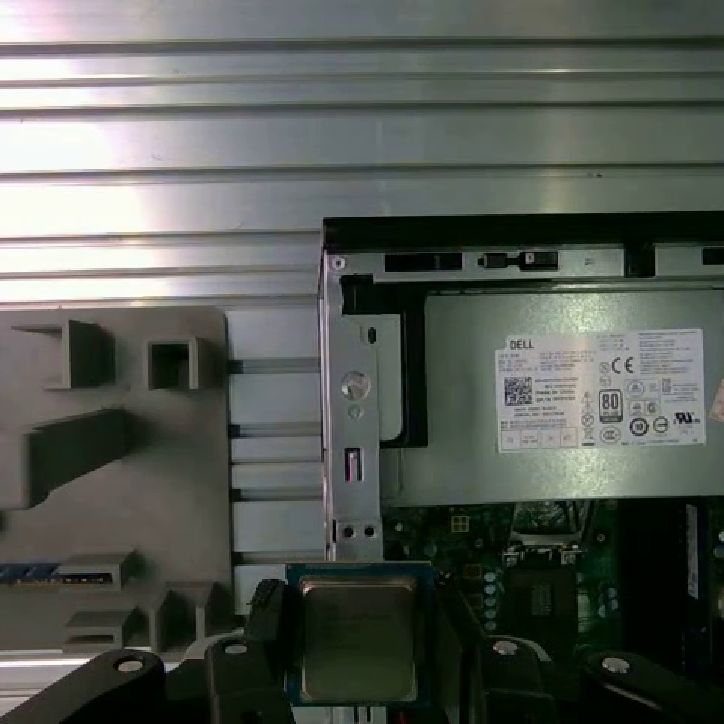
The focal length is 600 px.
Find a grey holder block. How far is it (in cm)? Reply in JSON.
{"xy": [14, 468], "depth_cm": 22.4}
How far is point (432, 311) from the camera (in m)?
0.213
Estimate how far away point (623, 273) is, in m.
0.206
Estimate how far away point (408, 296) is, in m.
0.203
